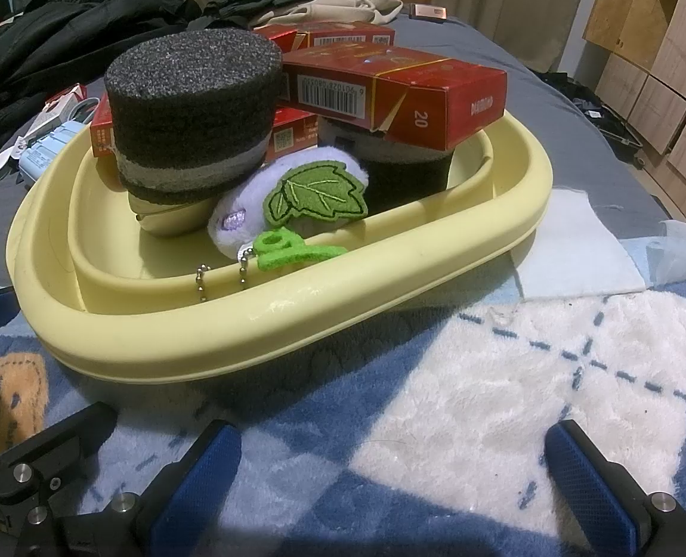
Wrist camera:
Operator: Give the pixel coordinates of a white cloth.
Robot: (574, 251)
